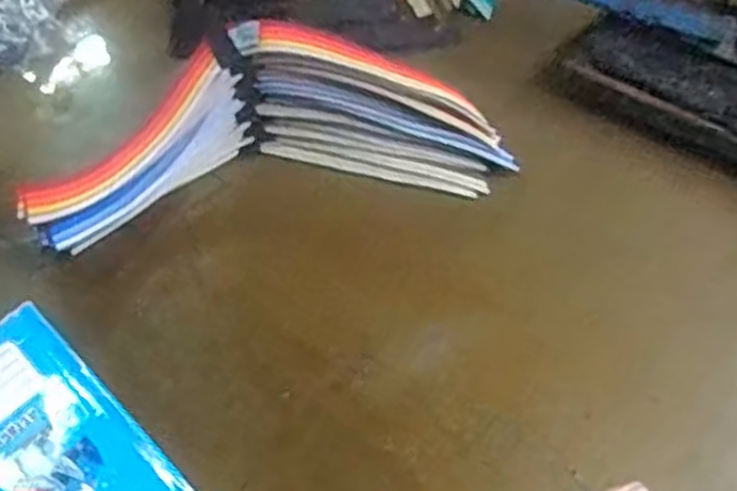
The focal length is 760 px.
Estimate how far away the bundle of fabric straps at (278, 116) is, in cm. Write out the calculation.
Edge pixels: (16, 198), (495, 128)
True span ≈ 34.8 cm
Apparent span = sqrt((495 - 16)^2 + (198 - 128)^2) = 484 px
Depth = focal length * true span / apparent span = 760 * 34.8 / 484 = 54.6 cm
